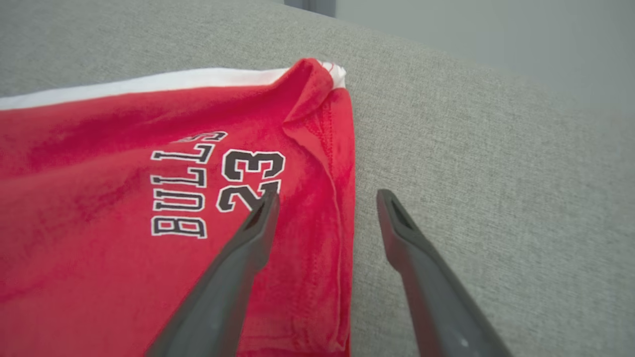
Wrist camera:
[INFO] the leg hem at (342, 208) depth from viewpoint: 12.7 cm
[INFO] pixel (489, 24) depth from viewpoint: 38.2 cm
[INFO] pixel (426, 146) depth from viewpoint: 15.1 cm
[INFO] pixel (383, 137) depth from viewpoint: 15.2 cm
[INFO] pixel (355, 60) depth from viewpoint: 18.3 cm
[INFO] pixel (81, 17) depth from viewpoint: 19.1 cm
[INFO] pixel (401, 185) z distance from camera: 13.9 cm
